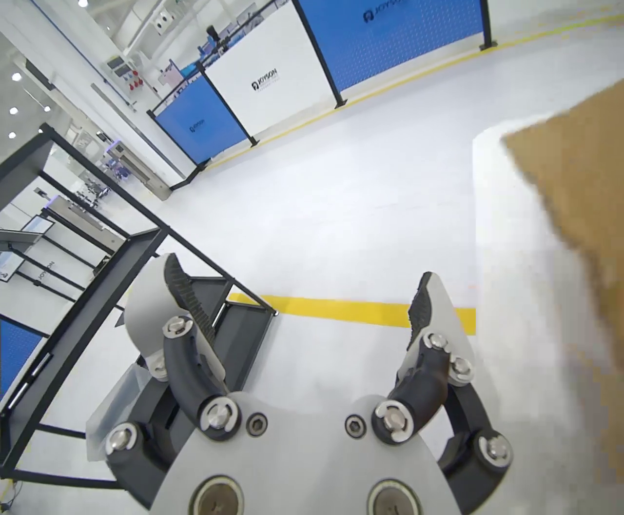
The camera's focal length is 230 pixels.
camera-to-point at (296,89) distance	2.60 m
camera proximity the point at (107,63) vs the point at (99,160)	The point at (107,63)
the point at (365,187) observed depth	1.47 m
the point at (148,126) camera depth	3.55 m
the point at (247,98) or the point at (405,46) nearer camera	The point at (405,46)
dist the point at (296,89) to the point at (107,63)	2.88 m
